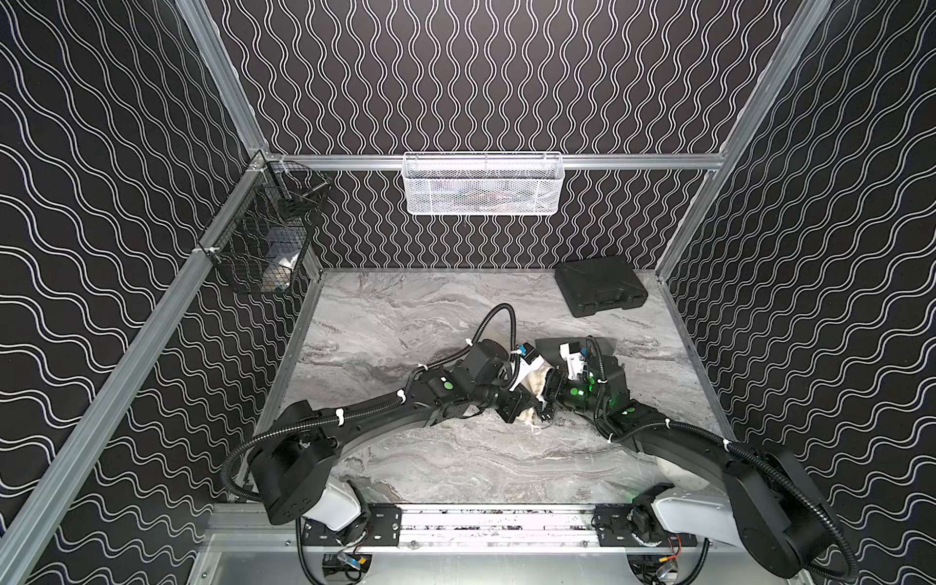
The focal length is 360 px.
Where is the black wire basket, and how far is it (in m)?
(277, 197), 0.979 m
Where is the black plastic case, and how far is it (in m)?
(591, 285), 1.119 m
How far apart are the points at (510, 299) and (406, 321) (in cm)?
33.1
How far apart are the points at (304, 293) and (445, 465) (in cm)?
74.8
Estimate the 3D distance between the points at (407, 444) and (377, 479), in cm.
9.8
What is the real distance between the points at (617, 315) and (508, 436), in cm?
51.5
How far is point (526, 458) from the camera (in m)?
0.853
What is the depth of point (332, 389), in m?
0.965
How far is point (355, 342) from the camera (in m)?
1.057
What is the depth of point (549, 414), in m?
0.784
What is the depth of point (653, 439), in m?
0.593
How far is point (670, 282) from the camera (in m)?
1.251
